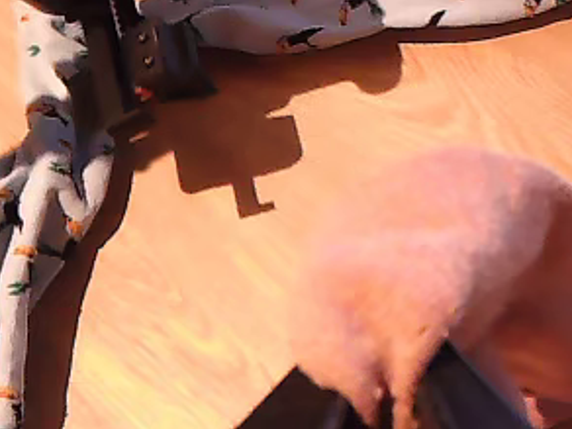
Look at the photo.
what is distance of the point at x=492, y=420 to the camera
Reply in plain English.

Along the camera's viewing axis, the point at x=492, y=420 is 0.096 metres out.

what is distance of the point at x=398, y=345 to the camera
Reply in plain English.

Along the camera's viewing axis, the point at x=398, y=345 is 0.107 metres out.

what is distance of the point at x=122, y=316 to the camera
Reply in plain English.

Along the camera's viewing axis, the point at x=122, y=316 is 0.441 metres out.

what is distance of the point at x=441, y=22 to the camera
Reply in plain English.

Along the camera's viewing axis, the point at x=441, y=22 is 0.458 metres out.

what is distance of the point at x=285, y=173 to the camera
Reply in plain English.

Along the camera's viewing axis, the point at x=285, y=173 is 0.460 metres out.

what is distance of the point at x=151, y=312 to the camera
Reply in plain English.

Along the camera's viewing axis, the point at x=151, y=312 is 0.439 metres out.

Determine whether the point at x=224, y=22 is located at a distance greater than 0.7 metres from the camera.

no

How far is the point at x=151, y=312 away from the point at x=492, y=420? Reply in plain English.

From the point at x=151, y=312 to the point at x=492, y=420 it is 0.355 metres.

